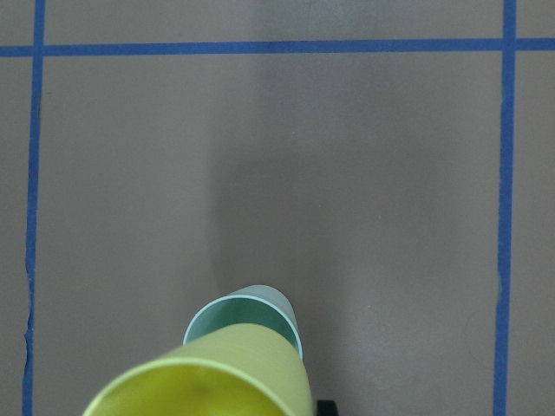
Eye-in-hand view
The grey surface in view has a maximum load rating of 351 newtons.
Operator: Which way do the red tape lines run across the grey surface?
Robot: The tape lines are blue, not red, and they run both across and up and down the photo.
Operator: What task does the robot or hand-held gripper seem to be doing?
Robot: It seems to be stacking a yellow cup into a pale blue-green cup.
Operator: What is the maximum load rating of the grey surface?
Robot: The grey surface has a maximum load rating of 351 newtons.
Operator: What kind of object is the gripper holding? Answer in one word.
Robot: Cup
Operator: Are the camera and the yellow cup at (208, 381) less than 40 centimeters apart? Write 1 for yes and 0 for no.
Robot: 1
